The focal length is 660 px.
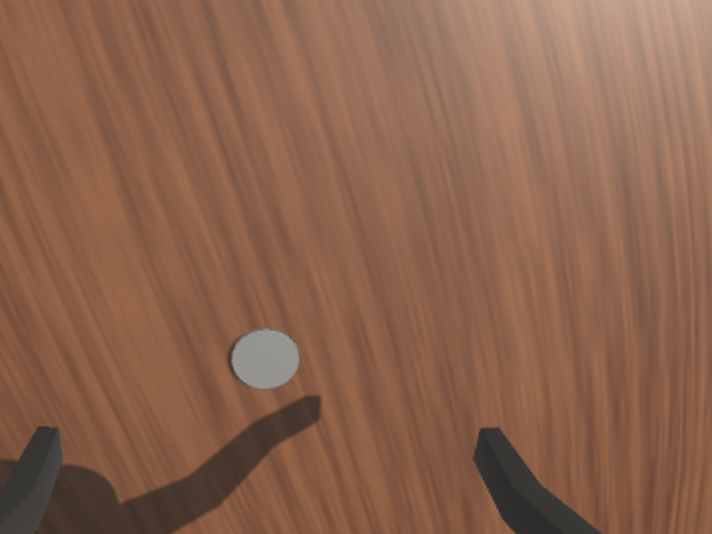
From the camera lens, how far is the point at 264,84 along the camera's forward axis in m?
0.165

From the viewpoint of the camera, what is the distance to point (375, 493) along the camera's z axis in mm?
219

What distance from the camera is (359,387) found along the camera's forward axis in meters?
0.202

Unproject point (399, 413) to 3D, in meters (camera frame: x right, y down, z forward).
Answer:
(0.015, 0.047, 0.208)

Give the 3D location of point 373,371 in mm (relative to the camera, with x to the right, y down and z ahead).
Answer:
(6, 32, 200)

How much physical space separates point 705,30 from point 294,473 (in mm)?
193

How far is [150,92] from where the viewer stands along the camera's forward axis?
0.160m

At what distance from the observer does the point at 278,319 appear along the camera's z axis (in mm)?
189

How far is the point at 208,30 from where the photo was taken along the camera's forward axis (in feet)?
0.516

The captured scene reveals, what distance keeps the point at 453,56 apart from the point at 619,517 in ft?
0.636

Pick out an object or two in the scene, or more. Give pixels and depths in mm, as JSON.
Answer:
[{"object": "coin", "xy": [266, 357], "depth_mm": 191}]

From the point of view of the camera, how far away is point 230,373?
0.193 m

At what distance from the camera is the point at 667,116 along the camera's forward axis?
0.611 feet
